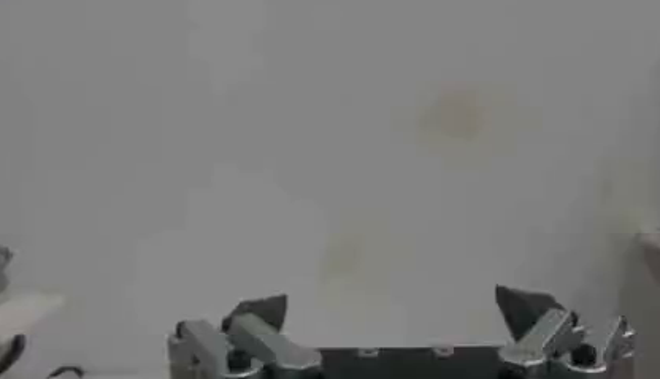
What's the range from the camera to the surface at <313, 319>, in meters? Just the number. 0.717
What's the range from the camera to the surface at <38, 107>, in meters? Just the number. 0.709
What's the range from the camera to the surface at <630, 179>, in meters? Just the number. 0.690
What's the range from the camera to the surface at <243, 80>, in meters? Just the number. 0.696
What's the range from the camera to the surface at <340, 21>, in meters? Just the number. 0.687
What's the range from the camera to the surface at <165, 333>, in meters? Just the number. 0.726
